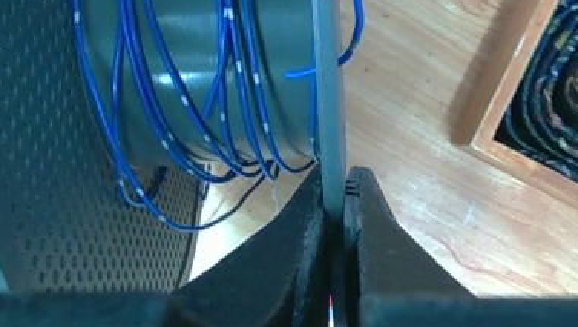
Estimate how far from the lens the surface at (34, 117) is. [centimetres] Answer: 14.5 centimetres
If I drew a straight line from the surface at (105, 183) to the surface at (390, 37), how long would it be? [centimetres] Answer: 17.0 centimetres
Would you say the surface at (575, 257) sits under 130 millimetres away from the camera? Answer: no
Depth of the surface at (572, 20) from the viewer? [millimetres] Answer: 249 millimetres
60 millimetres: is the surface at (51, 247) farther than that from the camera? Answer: yes
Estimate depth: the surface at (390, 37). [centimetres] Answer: 30.1 centimetres
